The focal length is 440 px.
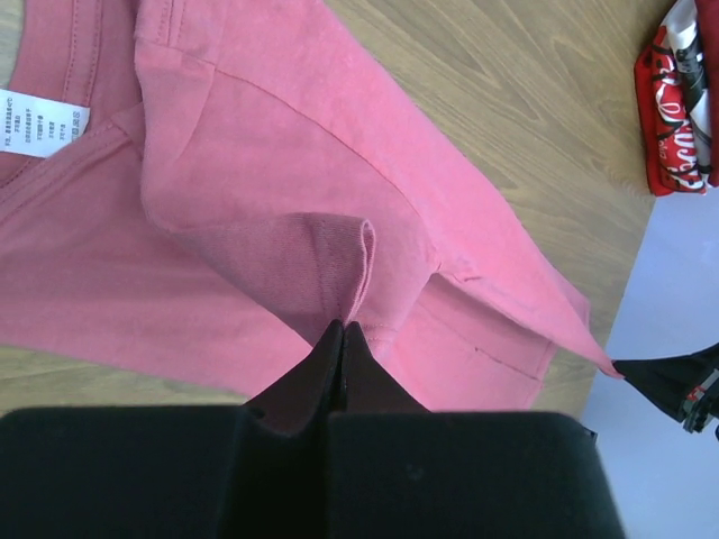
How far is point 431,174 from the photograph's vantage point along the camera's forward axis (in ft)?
1.147

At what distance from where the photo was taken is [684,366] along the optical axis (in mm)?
491

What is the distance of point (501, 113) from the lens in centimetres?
40.7

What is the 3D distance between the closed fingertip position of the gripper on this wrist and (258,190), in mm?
143

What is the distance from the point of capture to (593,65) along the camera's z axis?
0.493 m

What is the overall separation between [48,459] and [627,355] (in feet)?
2.902

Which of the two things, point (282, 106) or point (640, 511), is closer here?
point (282, 106)

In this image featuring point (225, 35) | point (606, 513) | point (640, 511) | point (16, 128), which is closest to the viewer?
point (606, 513)

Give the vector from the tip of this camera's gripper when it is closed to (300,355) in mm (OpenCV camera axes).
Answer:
(-39, 41, 176)

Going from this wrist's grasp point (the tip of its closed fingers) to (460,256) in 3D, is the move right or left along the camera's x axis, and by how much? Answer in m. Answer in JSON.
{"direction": "right", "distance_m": 0.090}

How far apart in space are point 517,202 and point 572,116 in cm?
12.8

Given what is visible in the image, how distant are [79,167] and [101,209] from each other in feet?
0.071

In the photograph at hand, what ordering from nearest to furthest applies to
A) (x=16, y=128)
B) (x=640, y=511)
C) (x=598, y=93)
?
1. (x=16, y=128)
2. (x=598, y=93)
3. (x=640, y=511)

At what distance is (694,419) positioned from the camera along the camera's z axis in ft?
1.520

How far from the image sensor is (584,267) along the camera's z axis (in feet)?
2.034

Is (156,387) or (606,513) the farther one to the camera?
(156,387)

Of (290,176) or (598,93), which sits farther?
(598,93)

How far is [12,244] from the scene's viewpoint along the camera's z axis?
0.198 metres

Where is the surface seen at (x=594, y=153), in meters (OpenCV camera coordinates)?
(0.293, -0.154, 0.551)

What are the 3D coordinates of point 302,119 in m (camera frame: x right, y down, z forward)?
(-0.037, -0.096, 0.271)

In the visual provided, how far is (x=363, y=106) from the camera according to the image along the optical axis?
0.294 meters

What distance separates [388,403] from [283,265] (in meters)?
0.095

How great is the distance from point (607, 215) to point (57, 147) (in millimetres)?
646

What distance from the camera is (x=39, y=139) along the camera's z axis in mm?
196

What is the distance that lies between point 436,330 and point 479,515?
402mm

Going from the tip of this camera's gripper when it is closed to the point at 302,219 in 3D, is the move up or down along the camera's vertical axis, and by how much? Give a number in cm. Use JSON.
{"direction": "up", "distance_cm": 3.9}

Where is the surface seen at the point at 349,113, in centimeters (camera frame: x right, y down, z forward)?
(-0.8, -10.6, 28.9)
